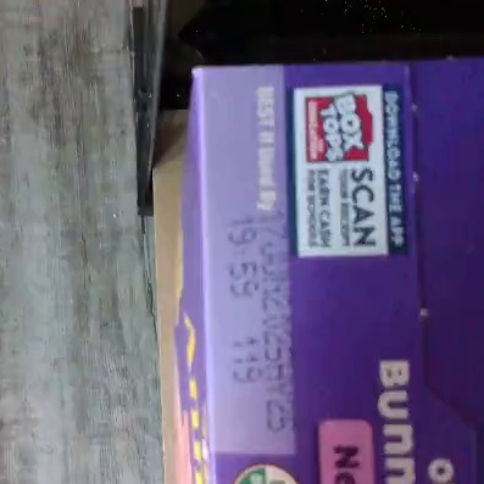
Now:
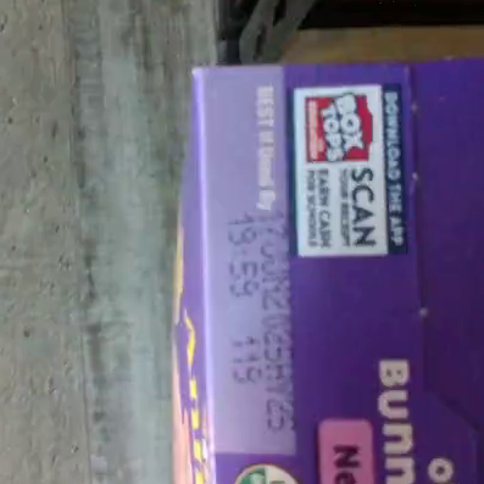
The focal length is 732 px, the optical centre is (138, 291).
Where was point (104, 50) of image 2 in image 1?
[12, 124]
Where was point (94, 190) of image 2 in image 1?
out of view
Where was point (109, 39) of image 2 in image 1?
[18, 112]
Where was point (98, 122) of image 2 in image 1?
[4, 200]
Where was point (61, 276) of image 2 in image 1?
out of view
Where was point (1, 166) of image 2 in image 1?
out of view
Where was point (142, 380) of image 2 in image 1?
out of view
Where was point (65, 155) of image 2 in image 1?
out of view
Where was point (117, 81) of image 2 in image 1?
[26, 156]
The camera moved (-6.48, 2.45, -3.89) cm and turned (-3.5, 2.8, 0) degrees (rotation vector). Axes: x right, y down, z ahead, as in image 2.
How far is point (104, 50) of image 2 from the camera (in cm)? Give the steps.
Same point in image 1: (12, 124)
Lens distortion: small
With the camera's turn undone = (12, 124) rotated by (3.5, -2.8, 0) degrees = (-28, 74)
Disparity in x = -28 - 104 = -132 px
Pixels from centre = -28 - 138 = -166 px
Depth = (focal length · move right - pixels from centre · move ahead) / disparity = (732 · (-6.48) - (-166) · (-3.89)) / (-132) = (-4743.36 - 645.74) / (-132) = -5389.1 / (-132) = 40.8 cm
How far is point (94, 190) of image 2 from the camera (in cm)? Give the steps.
Same point in image 1: out of view, so can't triangulate
Estimated depth ≈ 41.1 cm
